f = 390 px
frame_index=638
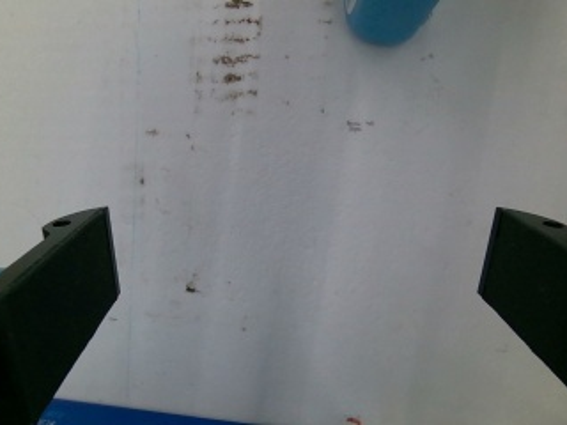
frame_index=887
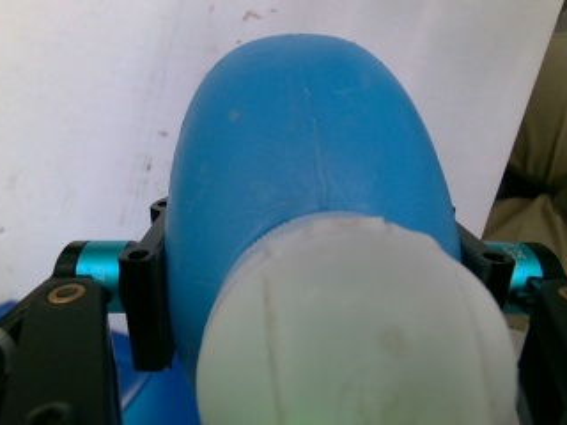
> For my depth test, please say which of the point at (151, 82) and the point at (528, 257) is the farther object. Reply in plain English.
The point at (151, 82) is further away.
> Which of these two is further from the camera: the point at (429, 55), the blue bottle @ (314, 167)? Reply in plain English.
the point at (429, 55)
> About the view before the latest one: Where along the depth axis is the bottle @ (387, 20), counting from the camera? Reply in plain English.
Somewhere near 20.1 centimeters.
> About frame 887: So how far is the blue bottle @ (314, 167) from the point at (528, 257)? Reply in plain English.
My estimate is 6.3 centimeters.
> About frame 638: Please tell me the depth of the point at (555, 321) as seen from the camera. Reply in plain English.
I'd estimate 8.0 centimeters.
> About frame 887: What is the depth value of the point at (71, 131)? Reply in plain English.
Around 32.5 centimeters.
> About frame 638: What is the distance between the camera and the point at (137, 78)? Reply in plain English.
23.9 centimeters or so.
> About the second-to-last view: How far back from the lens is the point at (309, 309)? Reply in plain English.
I'd estimate 24.4 centimeters.
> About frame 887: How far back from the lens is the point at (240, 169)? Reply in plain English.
Roughly 8.6 centimeters.
